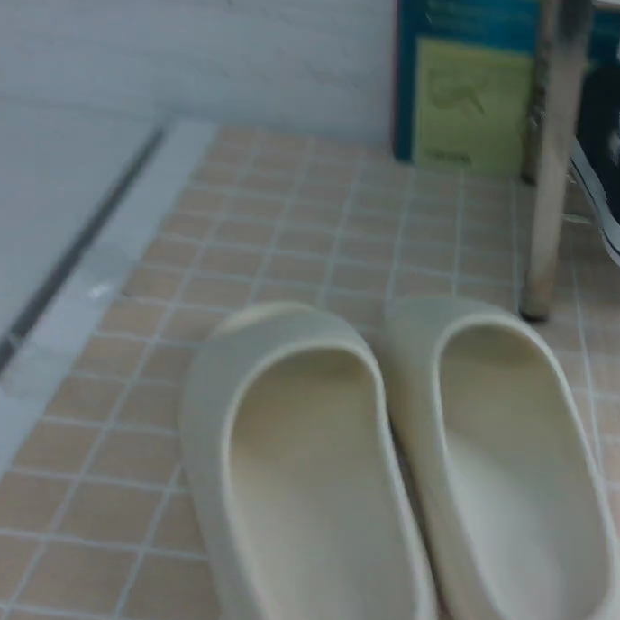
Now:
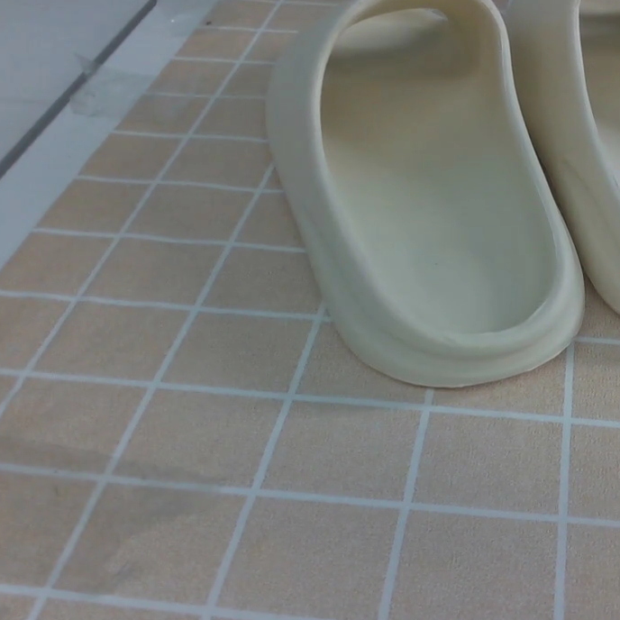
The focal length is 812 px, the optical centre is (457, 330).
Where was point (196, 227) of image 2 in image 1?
[115, 529]
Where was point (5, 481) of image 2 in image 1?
out of view
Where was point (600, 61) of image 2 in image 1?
[462, 372]
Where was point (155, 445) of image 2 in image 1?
out of view
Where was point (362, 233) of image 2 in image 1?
[261, 557]
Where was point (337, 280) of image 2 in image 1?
[238, 609]
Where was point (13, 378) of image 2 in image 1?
out of view
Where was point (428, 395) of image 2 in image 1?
out of view
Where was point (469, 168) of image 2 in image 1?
[351, 490]
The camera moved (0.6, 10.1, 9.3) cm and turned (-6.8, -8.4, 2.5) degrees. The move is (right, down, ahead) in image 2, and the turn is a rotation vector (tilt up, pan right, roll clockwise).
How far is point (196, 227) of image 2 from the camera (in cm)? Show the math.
Match in image 1: (115, 529)
Lens distortion: small
Without the rotation = (115, 529) rotated by (6.8, 8.4, -2.5) degrees = (260, 433)
Disparity in y = 433 − 227 = 206 px
Pixels from centre = 433 − 330 = 103 px
Depth = (focal length × move down − pixels from centre × move ahead) / disparity = (812 × 10.1 − 103 × 9.3) / 206 = (8201.2 − 957.9) / 206 = 7243.3 / 206 = 35.2 cm
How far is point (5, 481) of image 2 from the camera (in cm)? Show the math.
Match in image 1: out of view, so can't triangulate
Depth ≈ 26.1 cm
